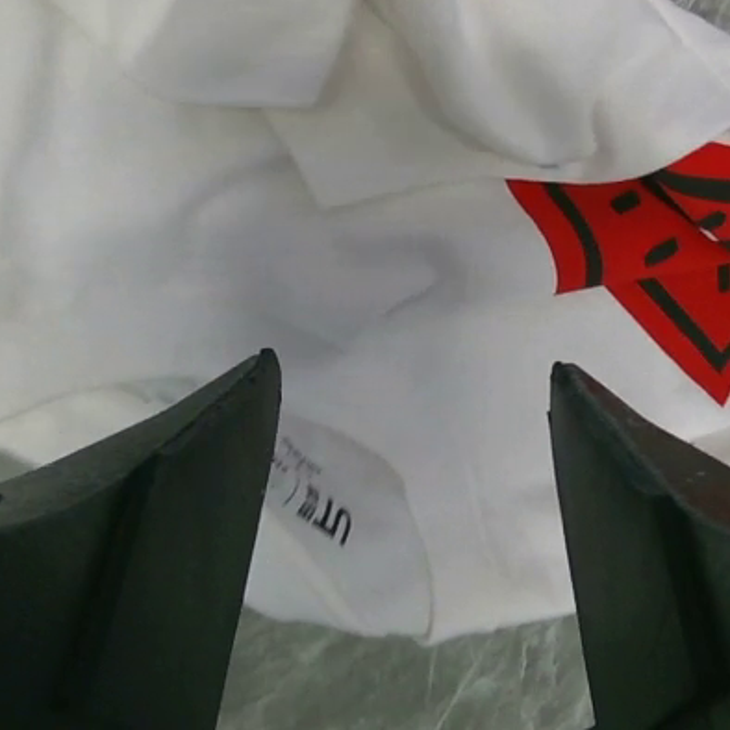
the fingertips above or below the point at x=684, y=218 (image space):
Below.
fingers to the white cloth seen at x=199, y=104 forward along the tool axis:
7.6 centimetres.
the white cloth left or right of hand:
Left.
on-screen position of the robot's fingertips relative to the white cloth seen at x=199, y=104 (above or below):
Below.
